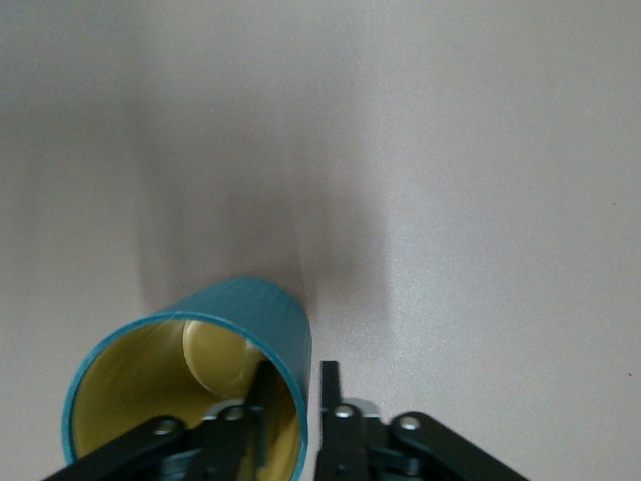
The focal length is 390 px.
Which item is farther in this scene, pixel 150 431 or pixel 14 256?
pixel 14 256

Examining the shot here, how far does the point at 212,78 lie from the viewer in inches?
8.28

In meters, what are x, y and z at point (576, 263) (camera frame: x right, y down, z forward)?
(0.140, 0.012, 0.213)

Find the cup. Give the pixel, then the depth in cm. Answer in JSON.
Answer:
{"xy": [200, 386], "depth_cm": 21.4}

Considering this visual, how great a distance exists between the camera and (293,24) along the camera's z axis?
8.19 inches

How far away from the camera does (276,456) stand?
149 millimetres

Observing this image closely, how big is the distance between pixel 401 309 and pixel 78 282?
0.598 ft

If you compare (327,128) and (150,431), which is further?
(327,128)

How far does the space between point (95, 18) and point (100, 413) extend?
0.201 metres

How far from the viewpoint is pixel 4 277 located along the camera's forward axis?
0.218 metres

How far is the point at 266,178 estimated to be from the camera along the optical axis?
213mm

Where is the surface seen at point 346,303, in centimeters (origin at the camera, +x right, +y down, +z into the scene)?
(1.3, 3.4, 21.6)

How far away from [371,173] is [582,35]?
13.5 centimetres

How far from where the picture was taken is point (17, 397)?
222mm

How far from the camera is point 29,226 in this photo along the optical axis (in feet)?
0.709

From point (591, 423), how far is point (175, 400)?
0.750ft

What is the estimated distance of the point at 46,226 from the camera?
0.709 ft
